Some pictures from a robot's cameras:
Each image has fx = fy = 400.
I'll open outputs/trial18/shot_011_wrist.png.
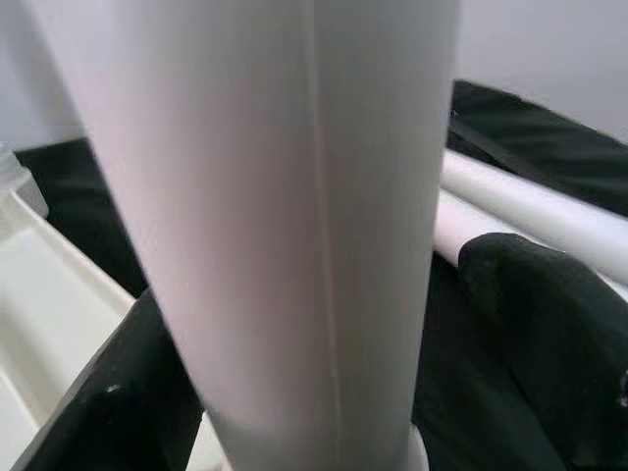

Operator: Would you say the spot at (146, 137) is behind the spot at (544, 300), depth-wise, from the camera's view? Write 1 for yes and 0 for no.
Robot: 0
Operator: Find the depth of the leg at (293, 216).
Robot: 5 cm
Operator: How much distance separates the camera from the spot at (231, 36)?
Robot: 4 cm
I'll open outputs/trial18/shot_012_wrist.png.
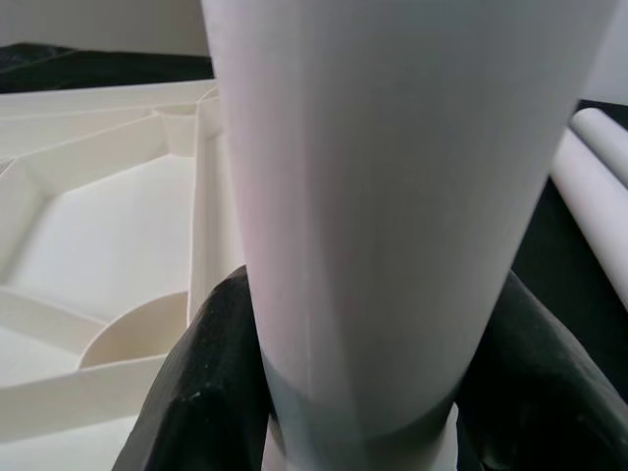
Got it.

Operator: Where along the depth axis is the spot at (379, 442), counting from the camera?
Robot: 6 cm
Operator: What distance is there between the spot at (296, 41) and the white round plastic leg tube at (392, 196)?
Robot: 2 cm
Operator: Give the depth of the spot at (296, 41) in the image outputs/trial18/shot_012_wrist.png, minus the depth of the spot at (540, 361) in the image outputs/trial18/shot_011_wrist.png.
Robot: -3 cm
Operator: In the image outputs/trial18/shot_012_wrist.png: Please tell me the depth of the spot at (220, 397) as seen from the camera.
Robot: 5 cm
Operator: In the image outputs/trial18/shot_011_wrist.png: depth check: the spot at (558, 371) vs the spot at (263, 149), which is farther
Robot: the spot at (558, 371)
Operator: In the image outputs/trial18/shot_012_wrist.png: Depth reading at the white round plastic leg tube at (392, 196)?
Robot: 5 cm
